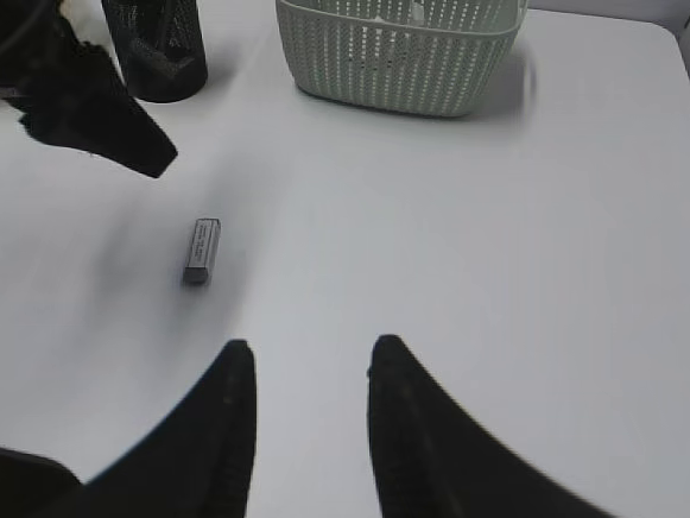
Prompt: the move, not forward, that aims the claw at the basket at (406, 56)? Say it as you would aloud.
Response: Right eight centimetres / up three centimetres.

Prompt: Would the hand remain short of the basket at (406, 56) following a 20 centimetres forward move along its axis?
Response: Yes.

